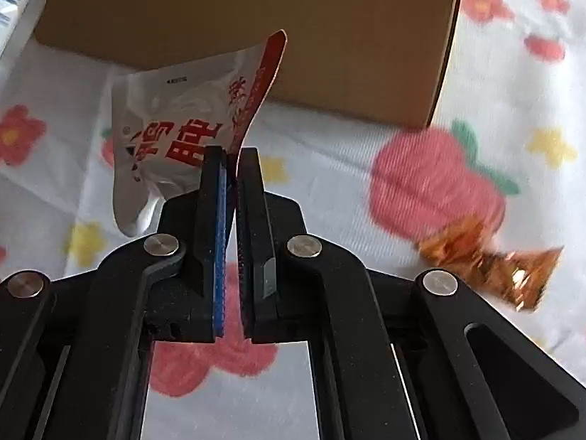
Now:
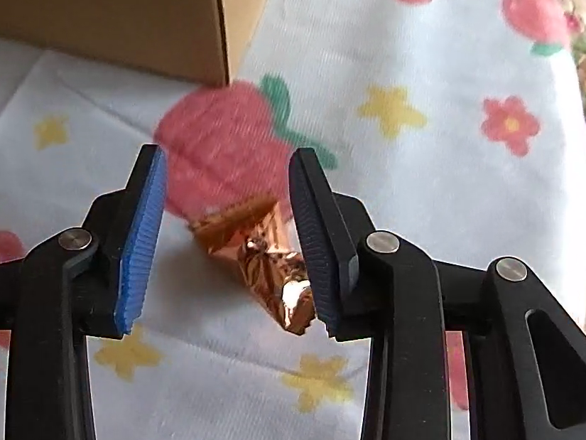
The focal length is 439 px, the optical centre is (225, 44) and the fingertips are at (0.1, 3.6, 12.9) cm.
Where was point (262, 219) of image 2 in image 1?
[480, 234]
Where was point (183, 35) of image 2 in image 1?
[391, 85]
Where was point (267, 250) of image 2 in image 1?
[496, 253]
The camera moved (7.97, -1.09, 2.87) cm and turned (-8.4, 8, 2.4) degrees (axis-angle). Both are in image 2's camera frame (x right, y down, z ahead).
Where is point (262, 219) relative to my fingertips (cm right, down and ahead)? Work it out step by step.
Same point in image 1: (480, 234)
Lens distortion: too large to triangulate
Depth by eye ≈ 16.0 cm
Right of the camera ≈ 1.4 cm
Down from the camera ≈ 6.8 cm
From the fingertips = (right, down, depth) − fingertips = (1.4, 6.8, 16.0) − (0.1, 3.6, 12.9) = (1.3, 3.2, 3.1) cm
Would closing now pinch that exact spot? no
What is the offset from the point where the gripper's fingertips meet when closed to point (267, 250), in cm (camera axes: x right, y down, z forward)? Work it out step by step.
Same point in image 1: (496, 253)
Lens distortion: too large to triangulate
Depth by eye ≈ 14.0 cm
Right of the camera ≈ 1.5 cm
Down from the camera ≈ 7.1 cm
From the fingertips = (right, down, depth) − fingertips = (1.5, 7.1, 14.0) − (0.1, 3.6, 12.9) = (1.4, 3.5, 1.1) cm
Would closing now pinch that exact spot? no
